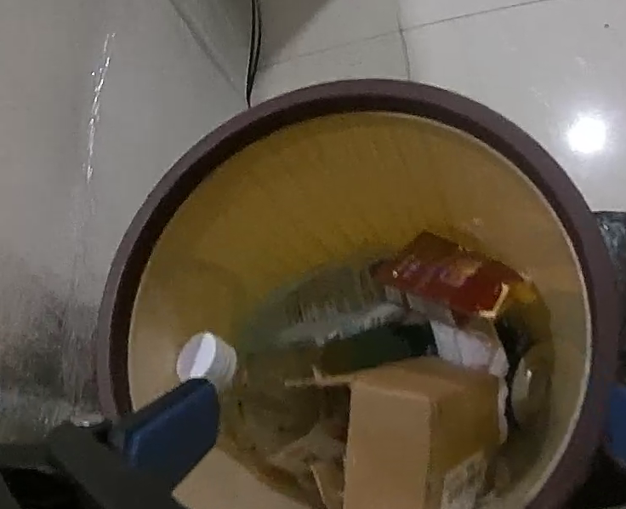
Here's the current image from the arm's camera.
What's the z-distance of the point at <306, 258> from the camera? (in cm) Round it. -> 42 centimeters
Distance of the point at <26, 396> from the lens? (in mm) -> 425 millimeters
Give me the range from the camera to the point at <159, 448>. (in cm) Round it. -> 11 centimeters
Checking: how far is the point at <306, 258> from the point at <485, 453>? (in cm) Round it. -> 17 centimeters
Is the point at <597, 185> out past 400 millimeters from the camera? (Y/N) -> Y
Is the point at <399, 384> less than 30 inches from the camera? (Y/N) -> Y
